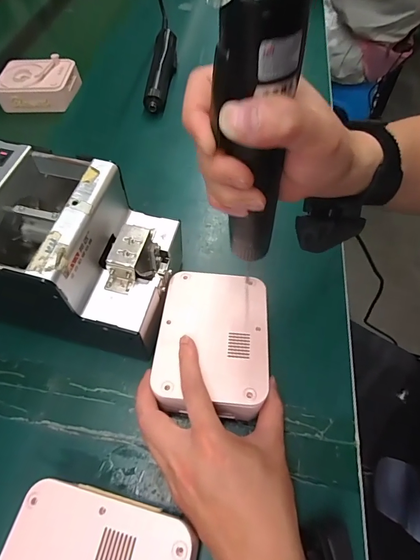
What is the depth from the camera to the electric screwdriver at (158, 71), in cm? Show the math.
Edges: (170, 29), (152, 115)
Actual size parallel to the image plane ≈ 15.3 cm
Size in pixels = √((170 - 152)² + (115 - 29)²) = 88 px
Focal length ≈ 350 px
Depth = focal length × actual size / size in pixels = 350 × 15.3 / 88 = 60.9 cm
